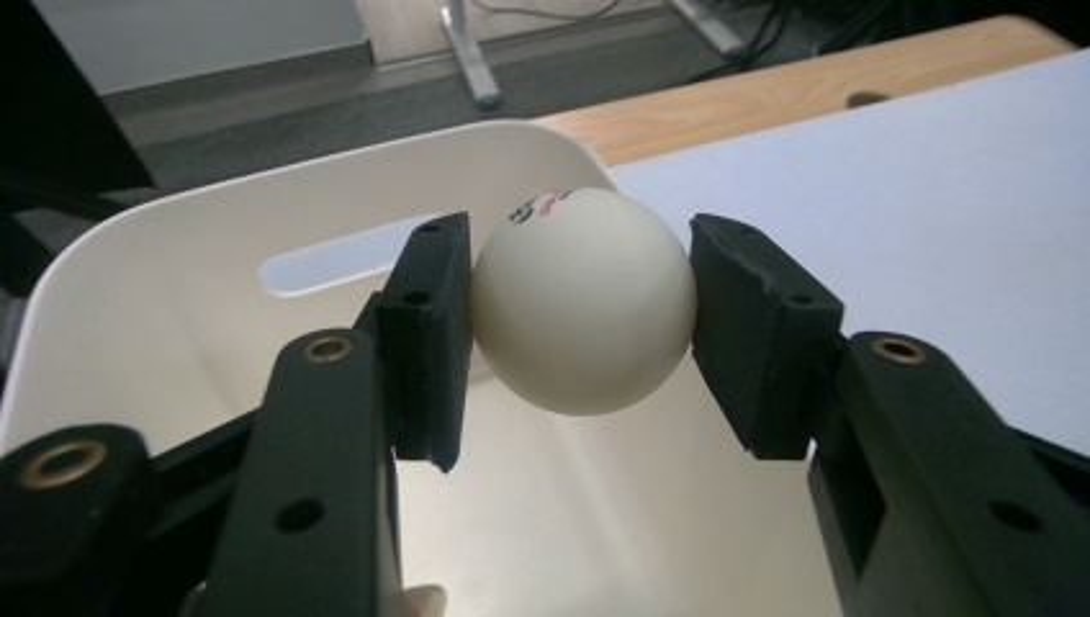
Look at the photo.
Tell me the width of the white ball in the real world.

1.6 in.

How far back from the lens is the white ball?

3.8 in.

